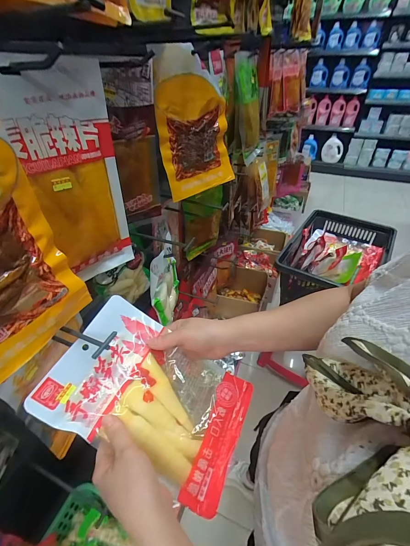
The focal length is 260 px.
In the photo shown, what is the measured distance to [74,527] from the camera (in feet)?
2.36

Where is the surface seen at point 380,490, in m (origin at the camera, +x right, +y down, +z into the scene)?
(0.068, 0.085, 0.102)

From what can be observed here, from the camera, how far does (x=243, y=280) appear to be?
1.33 m

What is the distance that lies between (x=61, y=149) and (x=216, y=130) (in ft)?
1.12

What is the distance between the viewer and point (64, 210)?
1.028ft

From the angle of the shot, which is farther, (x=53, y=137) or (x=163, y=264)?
(x=163, y=264)

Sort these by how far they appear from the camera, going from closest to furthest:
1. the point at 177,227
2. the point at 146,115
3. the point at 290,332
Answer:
the point at 290,332
the point at 146,115
the point at 177,227

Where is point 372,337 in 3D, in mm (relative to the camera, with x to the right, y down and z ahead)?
(122, 47, 190)

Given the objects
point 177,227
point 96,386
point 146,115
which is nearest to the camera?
point 96,386

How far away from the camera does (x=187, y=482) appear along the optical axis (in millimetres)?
312

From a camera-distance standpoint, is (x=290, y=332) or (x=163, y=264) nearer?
(x=290, y=332)

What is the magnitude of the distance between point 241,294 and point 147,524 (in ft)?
3.98

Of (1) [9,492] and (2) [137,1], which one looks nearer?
(2) [137,1]

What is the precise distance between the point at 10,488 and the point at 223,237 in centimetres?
109.0

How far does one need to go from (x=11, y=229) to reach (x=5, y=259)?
27 millimetres

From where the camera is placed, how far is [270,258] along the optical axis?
1524 millimetres

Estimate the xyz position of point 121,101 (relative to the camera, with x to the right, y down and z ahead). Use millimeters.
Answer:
(-125, -258, 394)

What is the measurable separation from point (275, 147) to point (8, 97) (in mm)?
1114

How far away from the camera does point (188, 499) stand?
1.010 ft

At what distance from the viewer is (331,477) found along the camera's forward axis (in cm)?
15.1

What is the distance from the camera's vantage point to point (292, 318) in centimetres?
36.7

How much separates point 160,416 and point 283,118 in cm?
143.2

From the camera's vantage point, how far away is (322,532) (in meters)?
0.13
